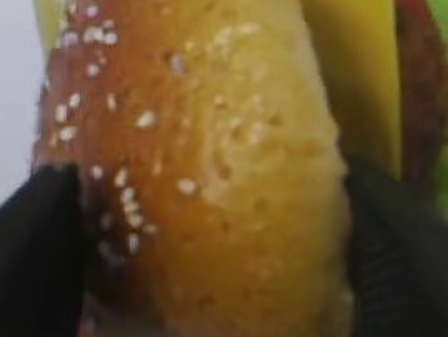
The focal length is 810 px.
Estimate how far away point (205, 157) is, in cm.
10.3
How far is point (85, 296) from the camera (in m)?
0.117
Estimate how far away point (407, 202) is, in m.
0.103
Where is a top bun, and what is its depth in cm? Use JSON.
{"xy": [185, 102], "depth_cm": 10.6}
